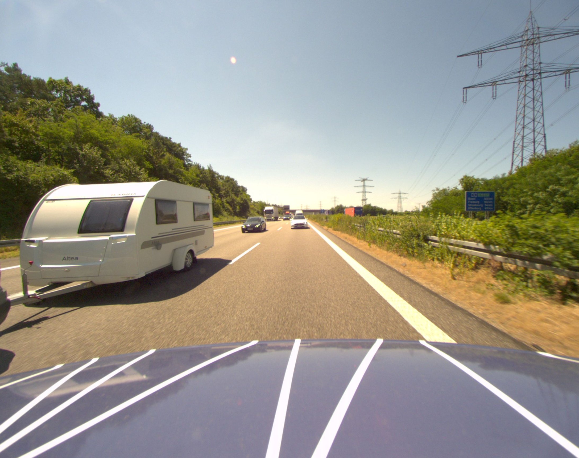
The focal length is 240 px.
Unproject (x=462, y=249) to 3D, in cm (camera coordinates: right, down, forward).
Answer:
(423, 50, 578)

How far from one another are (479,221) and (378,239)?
97.5ft

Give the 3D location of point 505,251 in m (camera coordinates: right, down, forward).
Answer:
(4.23, 0.43, 4.62)

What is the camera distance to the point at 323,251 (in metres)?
10.6

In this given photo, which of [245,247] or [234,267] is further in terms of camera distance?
[245,247]

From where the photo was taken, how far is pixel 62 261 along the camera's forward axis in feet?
16.3

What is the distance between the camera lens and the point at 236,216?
64.3 m

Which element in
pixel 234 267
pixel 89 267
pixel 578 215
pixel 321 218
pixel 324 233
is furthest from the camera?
pixel 321 218

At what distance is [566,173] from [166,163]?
54.0 m

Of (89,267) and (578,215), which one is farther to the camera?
(578,215)

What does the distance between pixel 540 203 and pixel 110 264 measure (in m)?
39.0

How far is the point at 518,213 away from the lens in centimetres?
2974

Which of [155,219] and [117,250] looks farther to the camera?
[155,219]

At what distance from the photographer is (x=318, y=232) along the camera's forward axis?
21.8 metres

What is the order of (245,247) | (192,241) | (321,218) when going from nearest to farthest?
(192,241) → (245,247) → (321,218)

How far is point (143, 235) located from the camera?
5.13 metres

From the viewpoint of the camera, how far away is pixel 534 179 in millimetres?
27149

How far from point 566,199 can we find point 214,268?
113ft

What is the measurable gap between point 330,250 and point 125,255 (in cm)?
784

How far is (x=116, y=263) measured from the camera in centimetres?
490

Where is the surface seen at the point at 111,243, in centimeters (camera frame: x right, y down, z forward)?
(-361, 29, 507)

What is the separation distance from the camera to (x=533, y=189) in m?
26.8

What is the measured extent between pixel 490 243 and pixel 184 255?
754 cm
